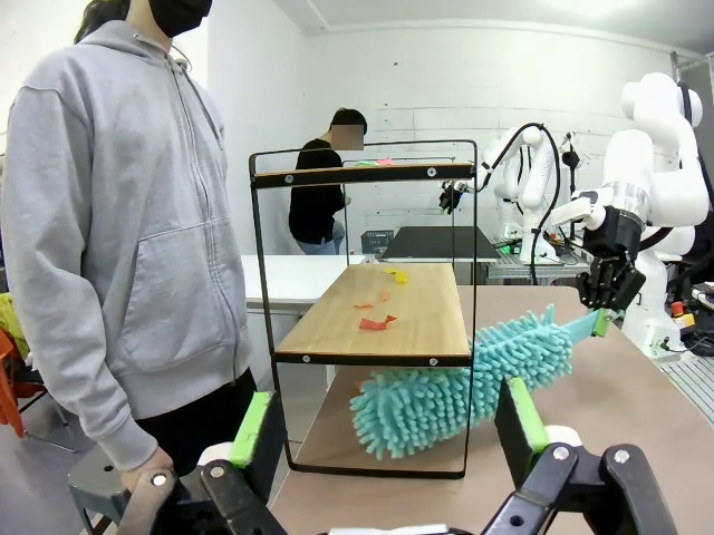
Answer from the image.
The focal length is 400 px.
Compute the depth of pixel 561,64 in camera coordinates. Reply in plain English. 3.07 m or so.
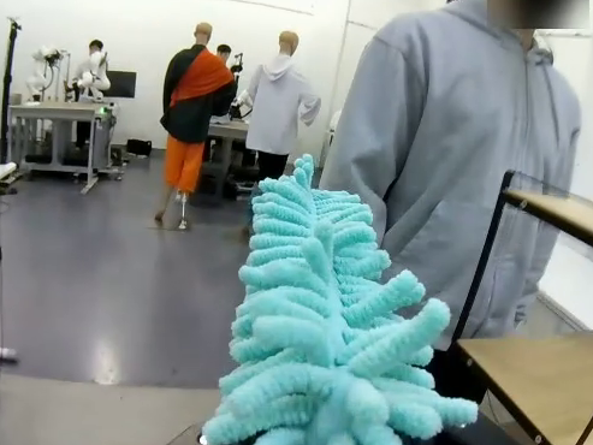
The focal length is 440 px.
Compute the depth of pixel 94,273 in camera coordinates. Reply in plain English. 2.59 m or so.
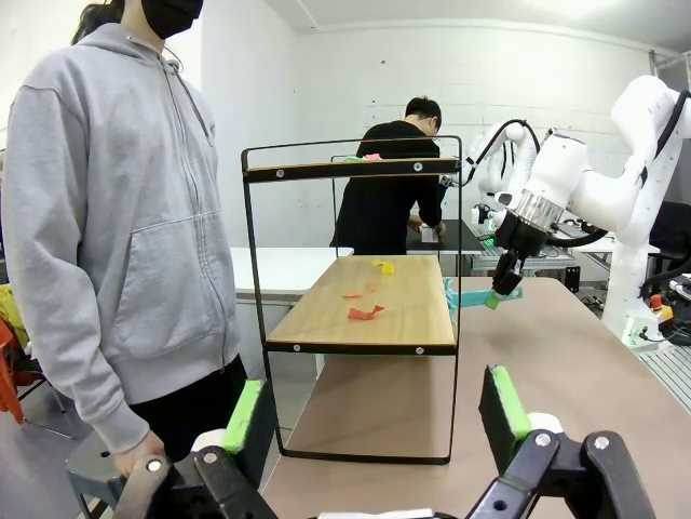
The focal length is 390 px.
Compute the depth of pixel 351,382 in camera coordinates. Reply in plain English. 0.62 m or so.
